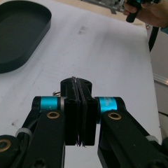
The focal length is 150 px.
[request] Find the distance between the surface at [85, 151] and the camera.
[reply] 24.7 cm
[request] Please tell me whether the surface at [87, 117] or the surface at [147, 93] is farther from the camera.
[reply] the surface at [147, 93]
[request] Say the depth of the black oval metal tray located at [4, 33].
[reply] 37.3 cm
